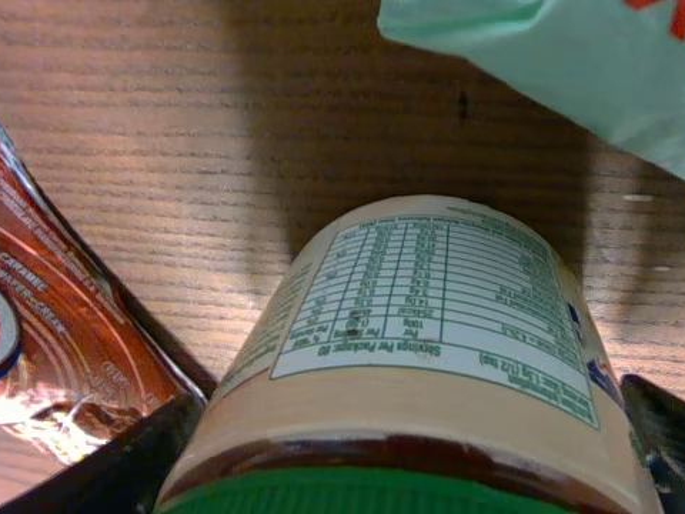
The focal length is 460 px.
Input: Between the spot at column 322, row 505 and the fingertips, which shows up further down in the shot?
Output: the spot at column 322, row 505
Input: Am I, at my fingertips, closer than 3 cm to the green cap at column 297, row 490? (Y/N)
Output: N
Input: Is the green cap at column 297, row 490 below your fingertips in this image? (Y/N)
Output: Y
